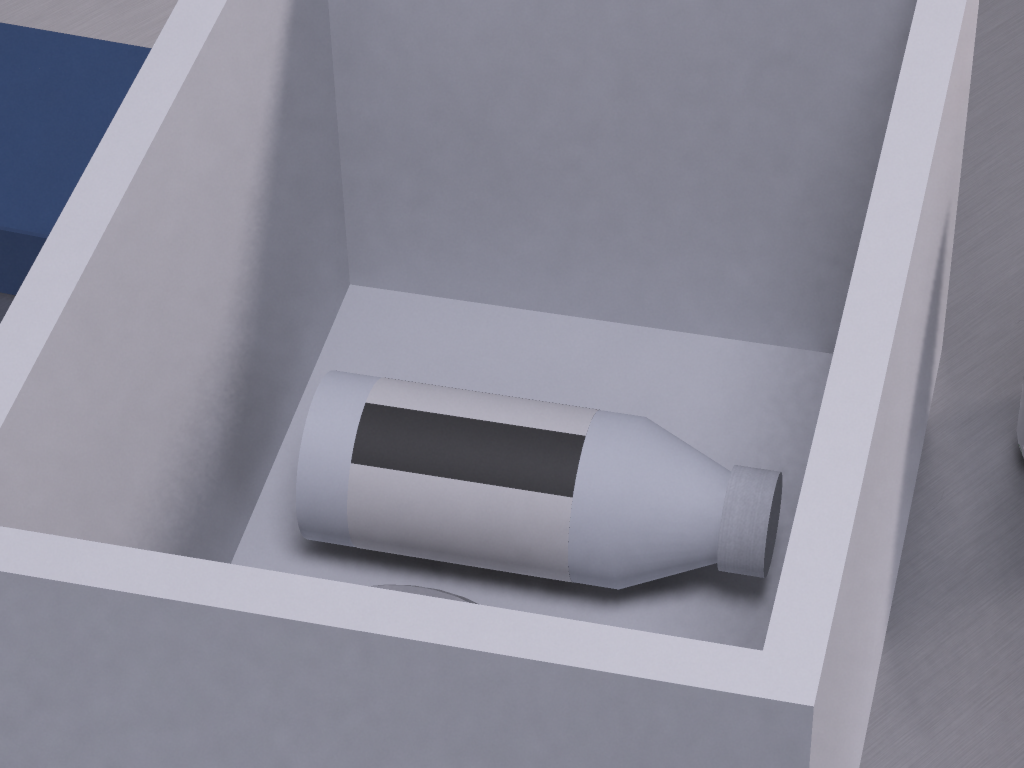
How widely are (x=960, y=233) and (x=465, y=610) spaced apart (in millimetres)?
393

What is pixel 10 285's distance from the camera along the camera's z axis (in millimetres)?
934

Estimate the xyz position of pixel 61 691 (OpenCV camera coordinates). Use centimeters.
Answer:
(-9.8, 6.7, 63.6)

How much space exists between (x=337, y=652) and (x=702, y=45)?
293 millimetres

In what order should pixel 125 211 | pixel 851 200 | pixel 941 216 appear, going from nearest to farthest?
pixel 125 211
pixel 941 216
pixel 851 200

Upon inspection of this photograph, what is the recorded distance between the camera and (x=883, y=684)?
81.0 centimetres

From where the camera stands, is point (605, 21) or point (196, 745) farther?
point (605, 21)

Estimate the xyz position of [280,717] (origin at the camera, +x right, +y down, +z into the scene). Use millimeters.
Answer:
(-49, 71, 624)

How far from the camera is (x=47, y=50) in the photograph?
3.235 ft

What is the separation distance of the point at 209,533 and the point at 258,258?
7.9cm

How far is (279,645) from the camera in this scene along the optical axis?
60.8 cm

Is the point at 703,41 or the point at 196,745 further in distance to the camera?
the point at 703,41

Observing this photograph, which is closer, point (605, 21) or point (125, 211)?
point (125, 211)

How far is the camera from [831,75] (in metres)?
0.834

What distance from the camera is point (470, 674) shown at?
23.61 inches

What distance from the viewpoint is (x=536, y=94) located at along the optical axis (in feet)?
2.834

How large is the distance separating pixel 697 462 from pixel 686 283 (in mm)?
102

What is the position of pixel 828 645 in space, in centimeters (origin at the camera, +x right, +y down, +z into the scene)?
(6.5, 5.3, 59.7)

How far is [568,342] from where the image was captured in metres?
0.911

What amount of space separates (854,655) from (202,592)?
0.169m

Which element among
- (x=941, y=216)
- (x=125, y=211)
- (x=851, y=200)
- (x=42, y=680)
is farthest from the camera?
(x=851, y=200)

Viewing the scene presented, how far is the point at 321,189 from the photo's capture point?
0.883 metres

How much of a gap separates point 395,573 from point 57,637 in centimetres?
22.6
